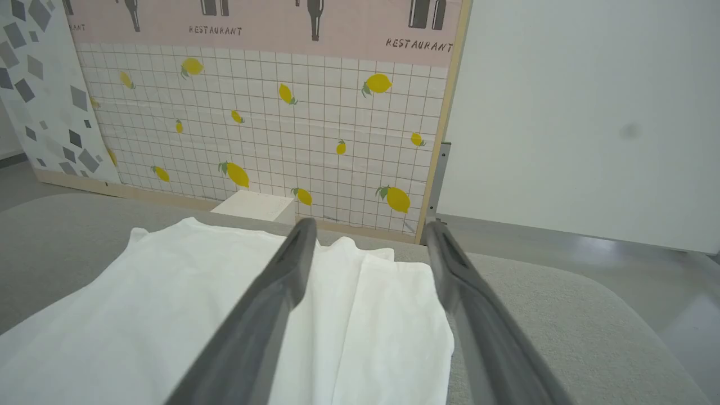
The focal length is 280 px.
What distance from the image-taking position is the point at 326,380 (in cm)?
24.2

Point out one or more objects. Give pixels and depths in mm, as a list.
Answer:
- white box (253, 205): 965 mm
- lemon partition (281, 129): 908 mm
- garment (141, 304): 299 mm

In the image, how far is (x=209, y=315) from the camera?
0.293 metres

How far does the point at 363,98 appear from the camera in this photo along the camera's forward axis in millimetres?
813

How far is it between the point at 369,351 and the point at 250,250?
0.221m

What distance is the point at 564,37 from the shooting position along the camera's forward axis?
78.2 centimetres

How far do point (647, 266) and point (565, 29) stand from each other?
94.4 cm

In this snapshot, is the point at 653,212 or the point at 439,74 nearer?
the point at 439,74

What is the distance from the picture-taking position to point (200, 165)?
1.041 m

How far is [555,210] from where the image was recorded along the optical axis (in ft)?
3.331

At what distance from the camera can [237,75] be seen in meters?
0.852

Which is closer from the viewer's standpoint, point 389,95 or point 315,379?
point 315,379

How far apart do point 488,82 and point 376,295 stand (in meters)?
0.826

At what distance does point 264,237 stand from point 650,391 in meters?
0.493

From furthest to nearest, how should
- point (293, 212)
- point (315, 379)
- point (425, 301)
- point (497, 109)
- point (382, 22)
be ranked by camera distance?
point (293, 212)
point (497, 109)
point (382, 22)
point (425, 301)
point (315, 379)

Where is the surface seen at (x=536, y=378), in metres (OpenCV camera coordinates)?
(0.035, 0.035, 0.054)

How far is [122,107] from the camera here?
989mm

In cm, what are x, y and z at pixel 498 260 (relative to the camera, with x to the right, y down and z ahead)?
(22.7, 9.5, 45.4)
